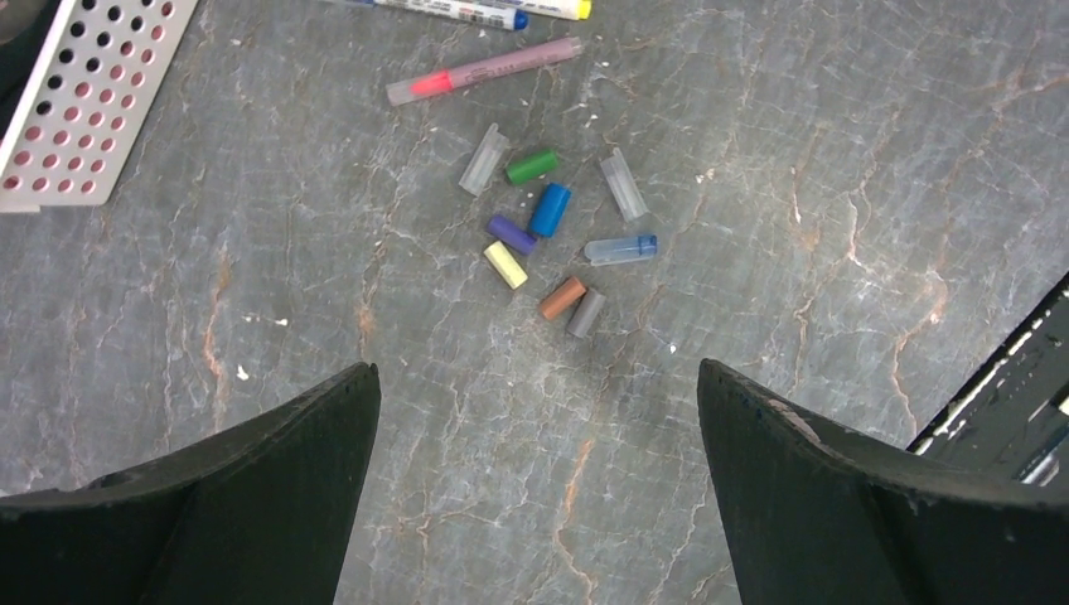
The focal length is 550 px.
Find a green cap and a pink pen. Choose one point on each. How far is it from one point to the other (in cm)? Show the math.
Green cap: at (532, 167), depth ~ 32.6 cm
Pink pen: at (439, 82), depth ~ 32.3 cm
Difference in the image plane ~ 7.5 cm
Depth difference = 32.6 - 32.3 = 0.3 cm
Total distance = sqrt(difference in the image plane**2 + depth difference**2) = sqrt(7.5**2 + 0.3**2) = 7.5 cm
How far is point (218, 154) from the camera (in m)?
0.35
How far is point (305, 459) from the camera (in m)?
0.10
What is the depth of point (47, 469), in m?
0.39
